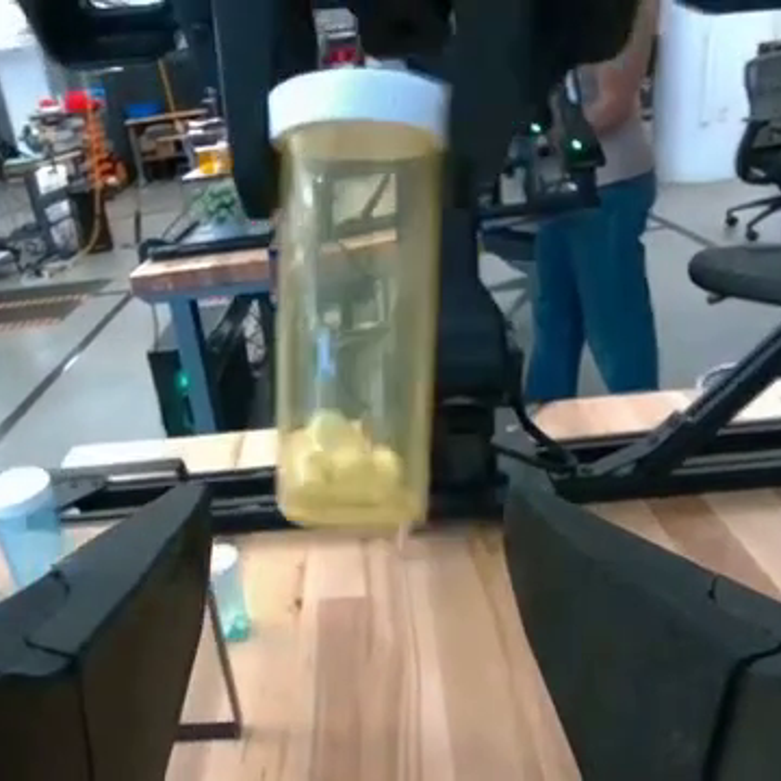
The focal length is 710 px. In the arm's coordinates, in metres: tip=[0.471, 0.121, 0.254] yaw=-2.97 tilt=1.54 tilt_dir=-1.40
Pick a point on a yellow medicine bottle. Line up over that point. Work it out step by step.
Yellow medicine bottle: pixel (359, 306)
Where the gripper would land: (373, 519)
Gap right in the image ≈ 0.002 m
Gap up in the image ≈ 0.013 m
Image right, in the arm's axes = (cos(yaw), sin(yaw)) = (cos(-2.97), sin(-2.97)) = (-0.985, -0.171)
Image up, in the arm's axes = (-sin(yaw), cos(yaw)) = (0.171, -0.985)
Move = gap right × image right + gap up × image up = 0.002 × (-0.985, -0.171) + 0.013 × (0.171, -0.985) = (0.000, -0.013) m
Target = tip + move = (0.471, 0.121) + (0.000, -0.013) = (0.471, 0.108) m
Length of the move = √(0.000² + (-0.013)²) = 0.013 m
Already lined up (within 0.02 m)? 0.013 < 0.02, so yes
